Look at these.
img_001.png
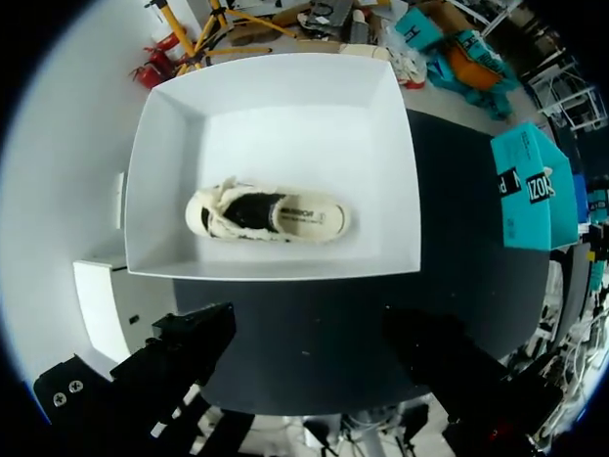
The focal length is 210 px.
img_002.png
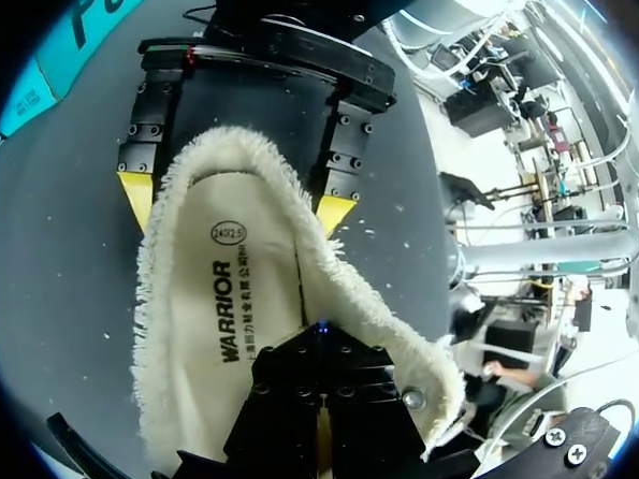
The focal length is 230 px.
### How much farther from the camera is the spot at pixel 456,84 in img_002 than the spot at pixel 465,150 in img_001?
0.964 metres

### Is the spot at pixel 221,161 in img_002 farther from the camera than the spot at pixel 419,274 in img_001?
No

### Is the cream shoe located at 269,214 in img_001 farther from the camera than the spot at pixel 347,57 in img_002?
Yes

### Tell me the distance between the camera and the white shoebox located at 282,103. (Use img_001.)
0.340 metres

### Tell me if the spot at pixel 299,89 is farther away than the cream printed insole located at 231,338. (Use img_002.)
Yes

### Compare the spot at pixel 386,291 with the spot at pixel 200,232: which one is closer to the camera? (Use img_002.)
The spot at pixel 200,232

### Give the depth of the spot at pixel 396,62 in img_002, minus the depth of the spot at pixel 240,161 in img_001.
-0.117 metres

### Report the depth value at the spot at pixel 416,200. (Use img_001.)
0.205 metres

